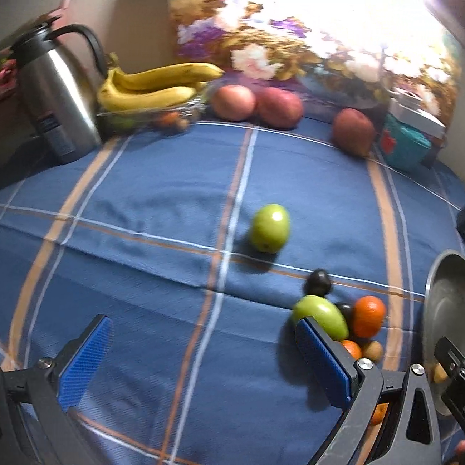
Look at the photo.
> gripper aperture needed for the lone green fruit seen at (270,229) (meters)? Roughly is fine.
About 0.04 m
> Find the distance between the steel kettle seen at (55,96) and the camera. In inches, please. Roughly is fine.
About 9 in
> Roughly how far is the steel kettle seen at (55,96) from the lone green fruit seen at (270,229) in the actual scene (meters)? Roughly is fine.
About 0.36 m
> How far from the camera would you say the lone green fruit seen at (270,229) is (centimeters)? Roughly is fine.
About 19 cm
